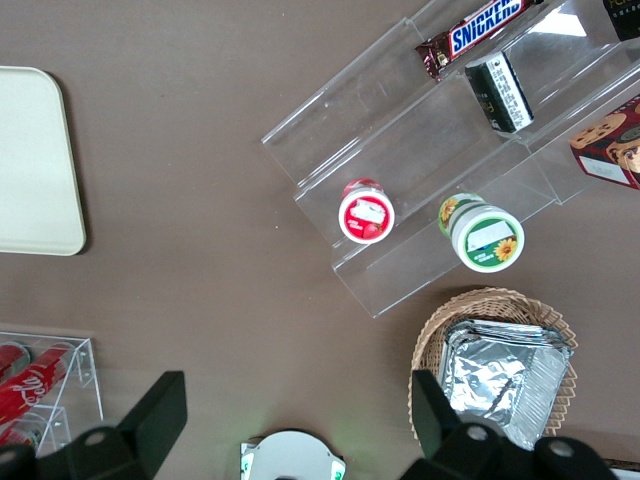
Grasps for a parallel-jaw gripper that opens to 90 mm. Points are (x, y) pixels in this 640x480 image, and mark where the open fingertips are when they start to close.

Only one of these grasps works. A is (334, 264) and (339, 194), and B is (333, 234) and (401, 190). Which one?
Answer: B

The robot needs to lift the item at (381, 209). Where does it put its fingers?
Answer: [[330, 216], [401, 202]]

